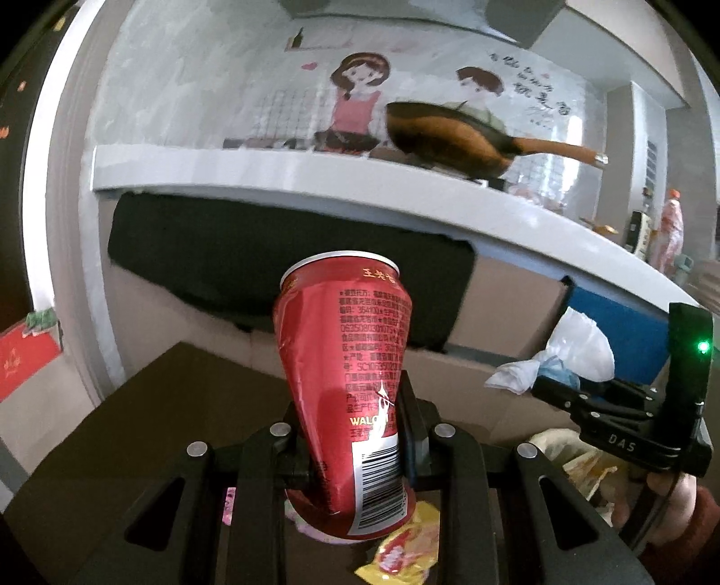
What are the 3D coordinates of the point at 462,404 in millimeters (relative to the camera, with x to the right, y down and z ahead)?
(164, 162, 404)

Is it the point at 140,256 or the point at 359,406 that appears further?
the point at 140,256

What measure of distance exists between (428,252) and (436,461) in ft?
0.930

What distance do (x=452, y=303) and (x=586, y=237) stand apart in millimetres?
207

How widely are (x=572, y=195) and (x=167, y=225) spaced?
114.4 cm

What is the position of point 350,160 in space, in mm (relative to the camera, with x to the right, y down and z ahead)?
(-11, -163, 286)

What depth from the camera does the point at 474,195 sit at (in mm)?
274

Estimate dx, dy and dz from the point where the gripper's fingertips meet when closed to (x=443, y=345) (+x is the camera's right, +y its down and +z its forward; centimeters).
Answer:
(12.6, 2.8, 27.7)

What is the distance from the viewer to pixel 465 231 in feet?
1.067

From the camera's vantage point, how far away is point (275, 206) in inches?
13.60

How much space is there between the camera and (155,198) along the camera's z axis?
14.31 inches

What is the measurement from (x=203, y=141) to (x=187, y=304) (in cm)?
64.4

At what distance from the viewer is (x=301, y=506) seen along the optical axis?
7.9 cm

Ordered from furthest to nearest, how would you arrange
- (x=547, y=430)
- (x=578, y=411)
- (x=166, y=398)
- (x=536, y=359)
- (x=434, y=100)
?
(x=434, y=100)
(x=547, y=430)
(x=166, y=398)
(x=536, y=359)
(x=578, y=411)

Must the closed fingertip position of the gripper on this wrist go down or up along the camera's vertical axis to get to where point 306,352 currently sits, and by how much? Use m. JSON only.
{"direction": "up", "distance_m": 0.021}

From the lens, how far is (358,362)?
81 mm

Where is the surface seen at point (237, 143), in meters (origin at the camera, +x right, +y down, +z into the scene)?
(-0.299, -0.388, 0.540)

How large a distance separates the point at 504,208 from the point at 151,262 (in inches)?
21.38

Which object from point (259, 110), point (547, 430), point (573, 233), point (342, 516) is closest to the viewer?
point (342, 516)

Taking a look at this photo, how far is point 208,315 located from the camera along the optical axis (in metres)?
0.435

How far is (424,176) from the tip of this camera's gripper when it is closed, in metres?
0.241

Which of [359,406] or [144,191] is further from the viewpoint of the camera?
[144,191]

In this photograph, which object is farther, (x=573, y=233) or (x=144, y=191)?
(x=144, y=191)

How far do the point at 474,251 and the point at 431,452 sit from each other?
30.1 cm

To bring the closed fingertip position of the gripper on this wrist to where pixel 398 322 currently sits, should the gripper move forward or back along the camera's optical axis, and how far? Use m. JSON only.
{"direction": "back", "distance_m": 0.036}

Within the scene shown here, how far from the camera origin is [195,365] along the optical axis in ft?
1.339

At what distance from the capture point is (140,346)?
522mm
